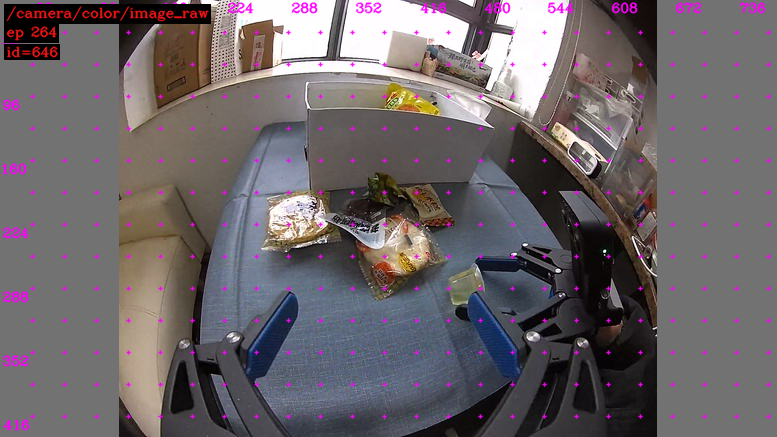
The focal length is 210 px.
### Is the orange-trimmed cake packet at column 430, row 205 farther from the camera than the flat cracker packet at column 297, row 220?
Yes

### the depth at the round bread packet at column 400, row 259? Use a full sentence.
The range from the camera to the round bread packet at column 400, row 259 is 20.8 cm.

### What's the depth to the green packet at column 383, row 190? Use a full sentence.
The distance between the lens and the green packet at column 383, row 190 is 23.7 cm.

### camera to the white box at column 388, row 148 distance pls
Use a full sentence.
From the viewpoint of this photo, the white box at column 388, row 148 is 25.6 cm away.

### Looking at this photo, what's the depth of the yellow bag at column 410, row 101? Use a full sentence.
From the lens, the yellow bag at column 410, row 101 is about 31.5 cm away.

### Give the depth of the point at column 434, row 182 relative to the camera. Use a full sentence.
The distance from the camera to the point at column 434, row 182 comes out to 33.9 cm.

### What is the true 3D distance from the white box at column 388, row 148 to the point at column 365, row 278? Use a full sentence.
Going straight from the white box at column 388, row 148 to the point at column 365, row 278 covers 16.7 cm.

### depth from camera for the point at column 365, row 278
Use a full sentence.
By my estimate, the point at column 365, row 278 is 20.6 cm from the camera.

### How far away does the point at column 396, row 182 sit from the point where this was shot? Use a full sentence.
The point at column 396, row 182 lies at roughly 30.9 cm from the camera.

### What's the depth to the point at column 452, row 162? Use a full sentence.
The point at column 452, row 162 lies at roughly 31.3 cm from the camera.

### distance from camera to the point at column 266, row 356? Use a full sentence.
From where the picture was taken, the point at column 266, row 356 is about 6.8 cm away.

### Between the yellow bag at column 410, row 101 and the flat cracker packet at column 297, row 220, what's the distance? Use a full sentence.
The Euclidean distance from the yellow bag at column 410, row 101 to the flat cracker packet at column 297, row 220 measures 28.3 cm.

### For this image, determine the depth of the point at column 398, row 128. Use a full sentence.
Seen from the camera, the point at column 398, row 128 lies at a depth of 23.5 cm.

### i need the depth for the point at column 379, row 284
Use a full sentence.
From the lens, the point at column 379, row 284 is about 20.2 cm away.

